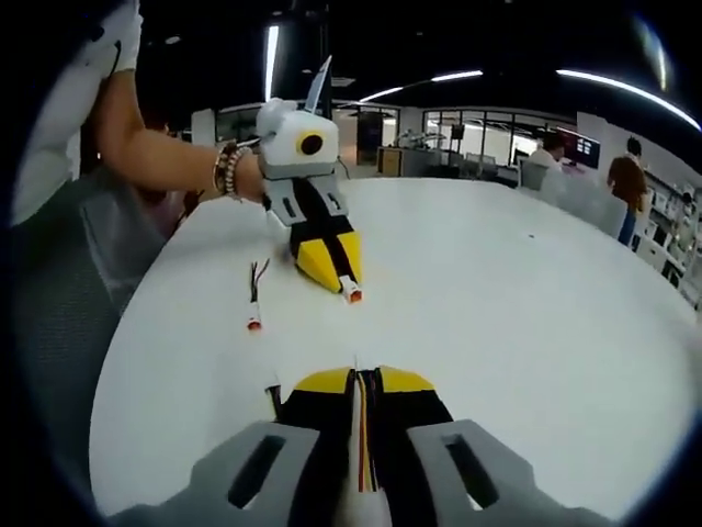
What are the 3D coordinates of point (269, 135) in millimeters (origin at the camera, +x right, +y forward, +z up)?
(-88, 190, 130)

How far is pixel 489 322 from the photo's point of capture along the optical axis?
16.3 centimetres

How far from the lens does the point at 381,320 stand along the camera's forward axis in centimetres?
16.9

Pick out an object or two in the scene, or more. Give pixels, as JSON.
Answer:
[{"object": "spare cable", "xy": [253, 303]}]

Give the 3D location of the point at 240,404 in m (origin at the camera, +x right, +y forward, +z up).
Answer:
(-0.067, 0.103, -0.077)

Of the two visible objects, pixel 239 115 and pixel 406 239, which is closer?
pixel 406 239

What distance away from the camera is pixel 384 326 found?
0.164 metres

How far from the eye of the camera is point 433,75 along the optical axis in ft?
12.277

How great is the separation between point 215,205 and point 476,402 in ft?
1.951

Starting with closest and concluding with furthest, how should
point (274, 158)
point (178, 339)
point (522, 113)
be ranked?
point (178, 339)
point (274, 158)
point (522, 113)

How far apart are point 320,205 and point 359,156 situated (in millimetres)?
6047

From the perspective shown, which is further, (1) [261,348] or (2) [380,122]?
(2) [380,122]

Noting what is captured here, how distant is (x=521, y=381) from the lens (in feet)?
0.369

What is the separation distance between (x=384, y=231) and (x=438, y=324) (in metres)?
0.181

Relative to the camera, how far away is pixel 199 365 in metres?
0.121

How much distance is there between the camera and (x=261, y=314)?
169 millimetres

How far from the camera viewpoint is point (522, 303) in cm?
18.1

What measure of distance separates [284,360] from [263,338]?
0.086ft
